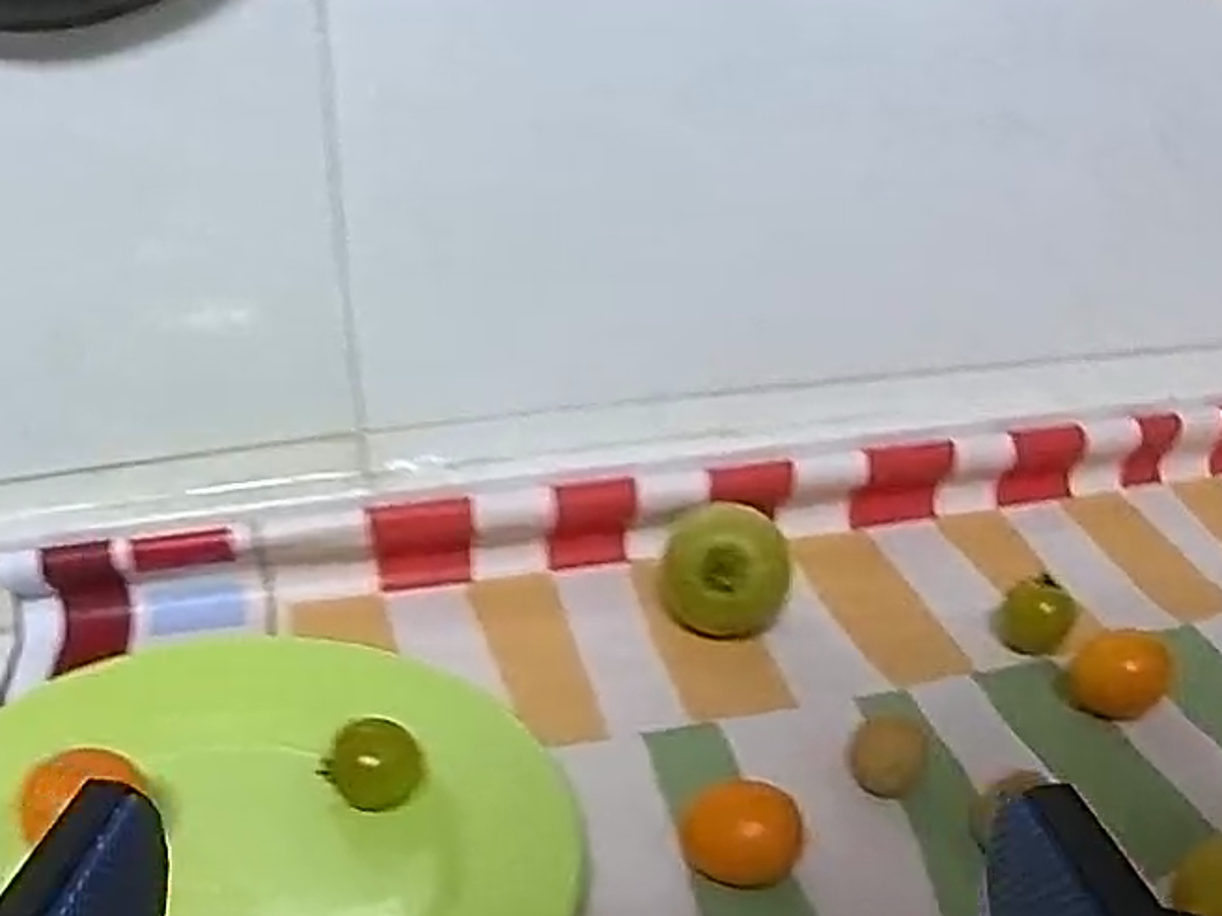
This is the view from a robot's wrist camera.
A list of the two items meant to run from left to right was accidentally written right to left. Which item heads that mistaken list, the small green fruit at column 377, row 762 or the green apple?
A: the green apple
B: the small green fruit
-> A
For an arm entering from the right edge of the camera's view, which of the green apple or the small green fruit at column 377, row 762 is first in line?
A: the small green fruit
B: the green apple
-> B
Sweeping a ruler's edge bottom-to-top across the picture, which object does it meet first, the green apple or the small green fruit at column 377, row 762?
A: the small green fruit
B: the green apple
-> A
